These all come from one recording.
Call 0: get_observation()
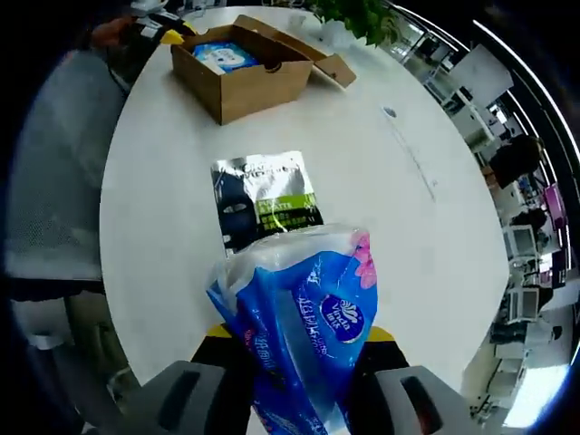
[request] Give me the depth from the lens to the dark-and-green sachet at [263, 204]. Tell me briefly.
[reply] It's roughly 21.5 centimetres from the lens.
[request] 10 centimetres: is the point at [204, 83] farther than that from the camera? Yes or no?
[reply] yes
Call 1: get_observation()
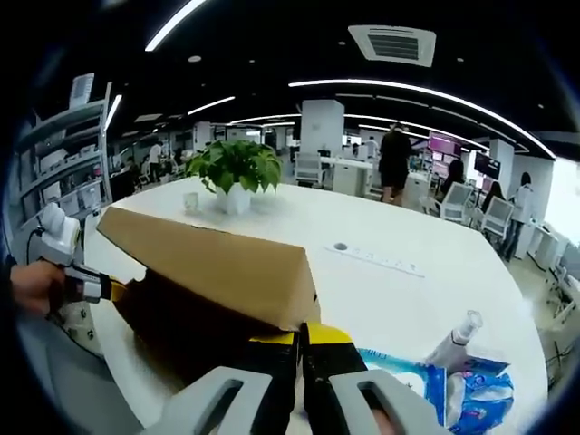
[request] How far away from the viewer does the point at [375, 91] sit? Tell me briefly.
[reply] The depth is 372.9 centimetres.
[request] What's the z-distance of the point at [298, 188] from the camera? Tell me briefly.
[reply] That's 115.5 centimetres.
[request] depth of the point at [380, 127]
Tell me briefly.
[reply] 518.0 centimetres, roughly.
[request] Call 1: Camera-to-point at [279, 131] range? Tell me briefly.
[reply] I'd say 552.8 centimetres.
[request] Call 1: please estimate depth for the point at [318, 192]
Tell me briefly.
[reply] 108.8 centimetres, roughly.
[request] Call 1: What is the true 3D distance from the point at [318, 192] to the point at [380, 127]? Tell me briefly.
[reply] roughly 579.1 centimetres
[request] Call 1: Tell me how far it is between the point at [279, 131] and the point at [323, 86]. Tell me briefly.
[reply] About 211.0 centimetres, straight-line.
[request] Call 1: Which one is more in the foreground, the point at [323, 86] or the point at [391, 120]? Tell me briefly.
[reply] The point at [323, 86].
